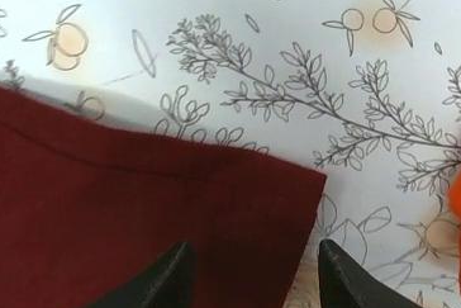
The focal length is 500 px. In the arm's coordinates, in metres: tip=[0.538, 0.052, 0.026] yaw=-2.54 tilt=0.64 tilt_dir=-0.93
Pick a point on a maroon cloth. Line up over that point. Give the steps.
Maroon cloth: at (6, 209)
Spot straight below the gripper: (254, 245)
Gap right in the picture ≈ -0.076 m
Gap up in the picture ≈ 0.012 m
Picture right, in the arm's axes = (cos(yaw), sin(yaw)) = (cos(-2.54), sin(-2.54)) = (-0.824, -0.566)
Picture up, in the arm's axes = (-sin(yaw), cos(yaw)) = (0.566, -0.824)
Move = gap right * picture right + gap up * picture up = -0.076 * (-0.824, -0.566) + 0.012 * (0.566, -0.824) = (0.069, 0.033) m
New position = tip + move = (0.538, 0.052) + (0.069, 0.033) = (0.607, 0.085) m
Length of the move = sqrt(0.069^2 + 0.033^2) = 0.076 m
Lined up before the move (within 0.02 m)? 0.076 >= 0.02, so no
